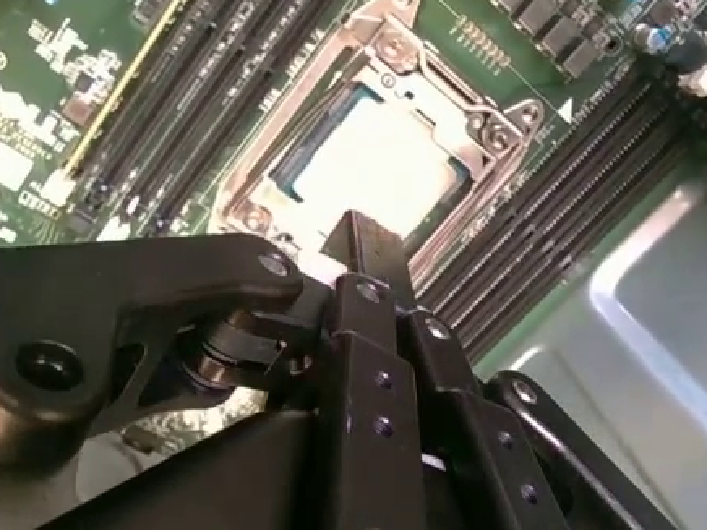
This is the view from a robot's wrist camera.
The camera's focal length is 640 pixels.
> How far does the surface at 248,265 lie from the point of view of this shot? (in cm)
10.6
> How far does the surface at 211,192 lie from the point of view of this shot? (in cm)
20.8
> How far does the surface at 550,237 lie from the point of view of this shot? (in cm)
22.9
